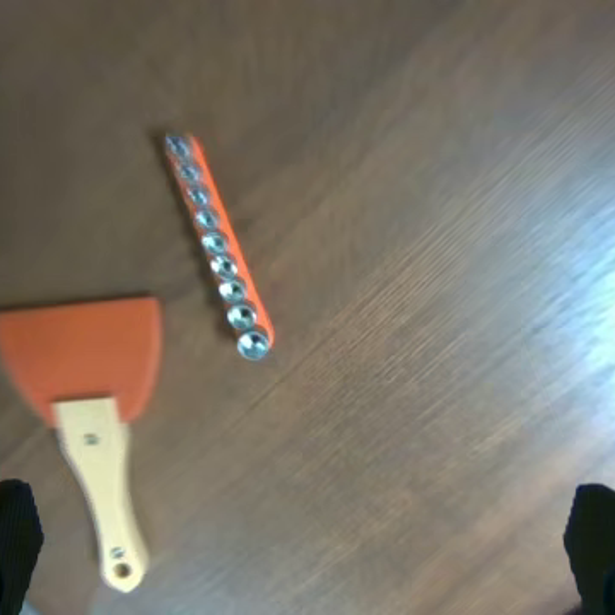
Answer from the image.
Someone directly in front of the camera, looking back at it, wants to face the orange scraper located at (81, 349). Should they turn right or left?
right
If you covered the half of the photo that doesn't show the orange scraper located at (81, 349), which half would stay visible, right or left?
left
